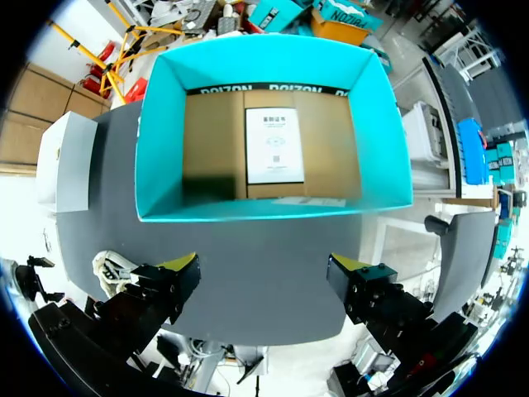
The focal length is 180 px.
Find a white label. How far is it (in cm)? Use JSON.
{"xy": [274, 156], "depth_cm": 34.7}
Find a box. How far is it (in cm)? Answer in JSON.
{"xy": [186, 78], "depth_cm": 27.5}
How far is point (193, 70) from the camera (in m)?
0.258
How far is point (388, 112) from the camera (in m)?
0.213
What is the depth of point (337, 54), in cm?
21.4
